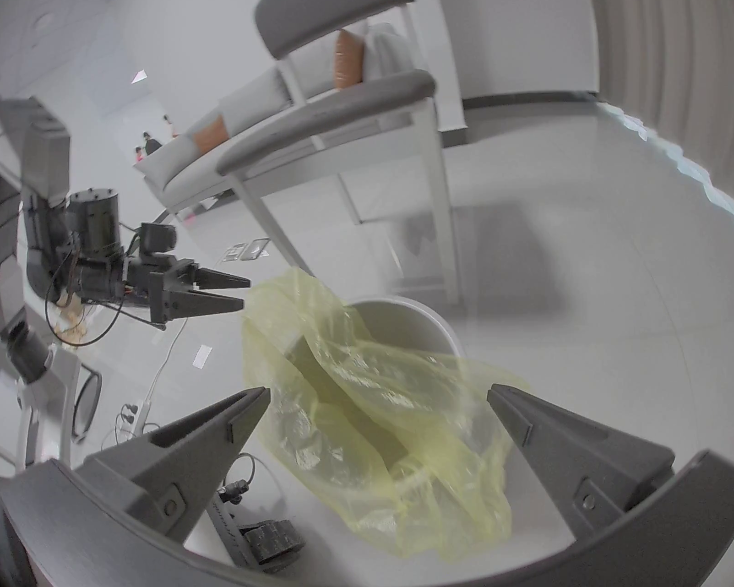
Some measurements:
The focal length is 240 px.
What is the range offset of the spot at pixel (203, 245) behind the spot at pixel (471, 294), in meters? A rough figure will do. Return JSON.
Answer:
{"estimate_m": 0.83}
The spot at pixel (368, 251) — depth, in meters? A rough figure will do. Return JSON.
Answer:
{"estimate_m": 0.75}
What's the depth to the spot at pixel (456, 127), in meters? A rough figure will do. Return JSON.
Answer:
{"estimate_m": 0.95}
does the spot at pixel (265, 149) sit closer to the lens than the spot at pixel (473, 209) does
Return JSON.
Answer:
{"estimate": true}
What's the camera's distance to the spot at pixel (556, 144), in meters? A rough figure will do. Return JSON.
Answer:
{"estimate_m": 0.77}
Based on this photo, what's the distance between the spot at pixel (368, 251) and the spot at pixel (456, 127), in meters? A rough figure will do. Return JSON.
Answer:
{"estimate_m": 0.82}
